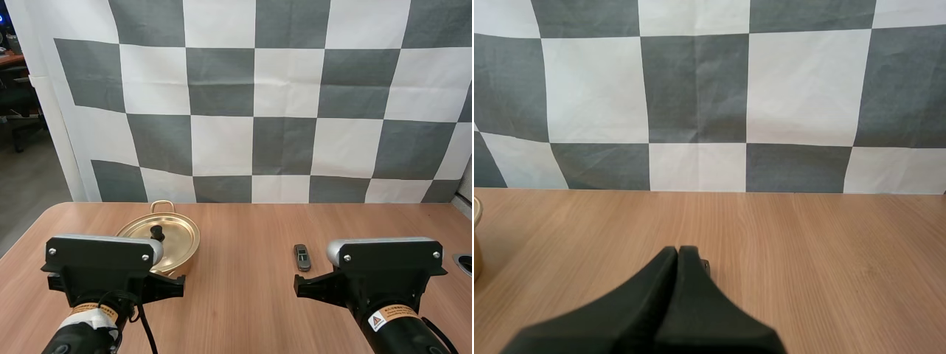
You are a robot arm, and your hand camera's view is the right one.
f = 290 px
A string stretched from the spot at pixel x=761, y=15 to the spot at pixel x=580, y=139 would measure 13.0 inches.
A string stretched from the spot at pixel x=809, y=30 to the spot at pixel x=762, y=247 would measure 11.5 inches.
A string stretched from the spot at pixel x=527, y=204 to the spot at pixel x=482, y=170 would measure 8.0 inches.
Behind the spot at pixel x=762, y=247, at a greater camera distance, sits the spot at pixel x=580, y=139, by 4.5 inches.
The camera is separated from the spot at pixel x=761, y=15 by 15.1 inches.
